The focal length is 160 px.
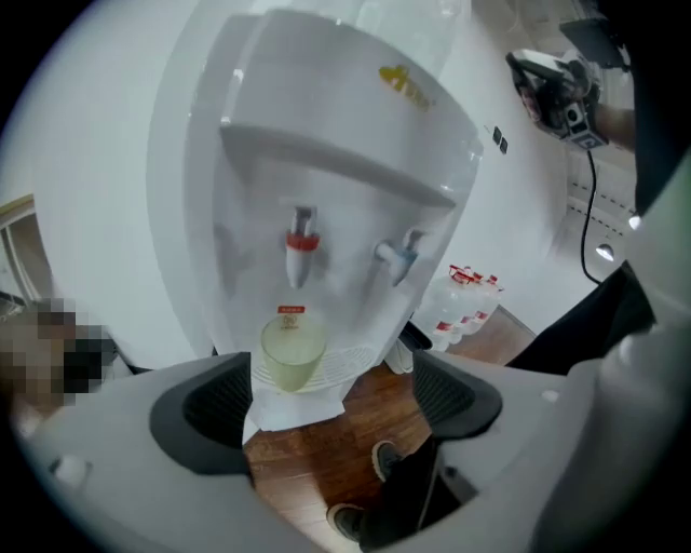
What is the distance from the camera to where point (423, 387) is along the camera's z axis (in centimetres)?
7.0

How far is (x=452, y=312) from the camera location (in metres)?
0.968

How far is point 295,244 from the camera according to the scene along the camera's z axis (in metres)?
0.133

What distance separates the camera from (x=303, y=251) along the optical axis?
0.447 feet

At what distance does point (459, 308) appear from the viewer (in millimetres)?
965

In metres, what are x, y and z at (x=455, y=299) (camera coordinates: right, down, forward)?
(0.696, 0.158, 0.928)

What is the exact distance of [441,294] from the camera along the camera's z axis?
3.040 feet

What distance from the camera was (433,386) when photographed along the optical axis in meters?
0.063

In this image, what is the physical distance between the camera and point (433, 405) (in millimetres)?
60

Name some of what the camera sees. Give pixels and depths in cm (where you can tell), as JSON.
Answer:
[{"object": "white water dispenser", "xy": [325, 120]}, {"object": "red tap", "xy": [302, 240], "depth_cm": 13.2}, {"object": "blue tap", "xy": [401, 255], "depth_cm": 19.1}, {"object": "translucent cup", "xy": [292, 353]}]
